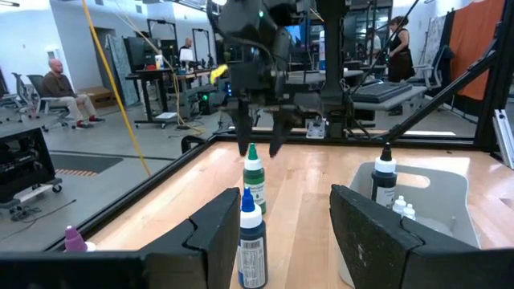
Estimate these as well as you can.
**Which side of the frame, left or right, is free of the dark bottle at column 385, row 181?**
left

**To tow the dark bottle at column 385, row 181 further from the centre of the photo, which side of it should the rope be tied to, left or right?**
right

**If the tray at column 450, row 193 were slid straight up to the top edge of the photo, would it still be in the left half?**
no

